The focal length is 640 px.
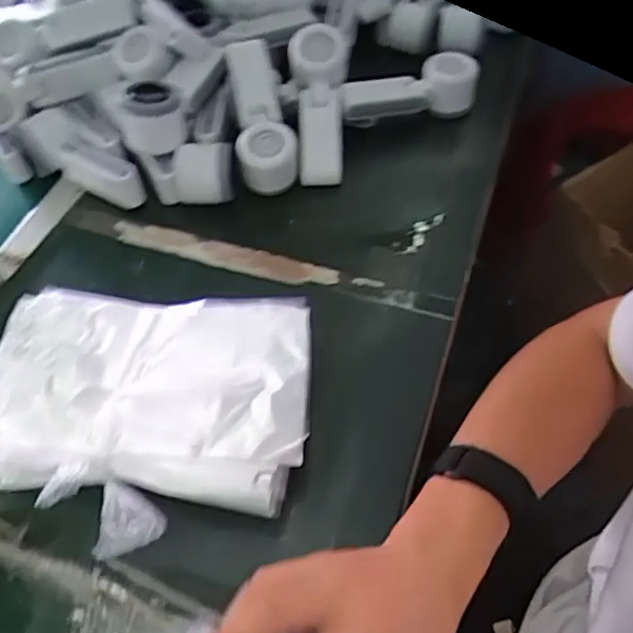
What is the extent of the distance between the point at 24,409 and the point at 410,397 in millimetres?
301

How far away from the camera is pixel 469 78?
72.0 cm

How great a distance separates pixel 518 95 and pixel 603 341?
0.442 metres

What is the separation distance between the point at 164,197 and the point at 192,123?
92 mm

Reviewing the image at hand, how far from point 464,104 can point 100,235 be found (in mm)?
428

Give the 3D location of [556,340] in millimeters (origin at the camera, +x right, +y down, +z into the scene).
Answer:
(170, 17, 448)

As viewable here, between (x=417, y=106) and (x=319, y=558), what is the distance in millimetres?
527

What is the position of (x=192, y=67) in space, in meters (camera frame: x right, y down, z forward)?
(-0.129, -0.259, 0.661)

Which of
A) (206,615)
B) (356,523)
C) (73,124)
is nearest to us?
(206,615)

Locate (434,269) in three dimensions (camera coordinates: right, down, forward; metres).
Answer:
(0.112, -0.044, 0.601)

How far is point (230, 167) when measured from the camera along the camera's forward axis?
2.129ft

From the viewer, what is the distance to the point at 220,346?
0.490 meters

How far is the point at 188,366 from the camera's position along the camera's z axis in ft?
1.556

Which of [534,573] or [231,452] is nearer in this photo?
[231,452]

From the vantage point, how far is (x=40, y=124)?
2.072 ft

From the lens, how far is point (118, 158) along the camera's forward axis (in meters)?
0.631

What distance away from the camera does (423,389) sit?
1.785 feet

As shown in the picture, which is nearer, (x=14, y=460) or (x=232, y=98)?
(x=14, y=460)

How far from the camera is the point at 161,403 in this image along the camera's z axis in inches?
17.90

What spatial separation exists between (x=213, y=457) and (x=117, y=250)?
27.6 centimetres

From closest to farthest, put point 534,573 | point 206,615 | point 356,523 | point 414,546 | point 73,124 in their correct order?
point 414,546, point 206,615, point 356,523, point 534,573, point 73,124

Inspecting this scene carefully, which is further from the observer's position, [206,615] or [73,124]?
[73,124]

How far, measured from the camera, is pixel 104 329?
1.638ft
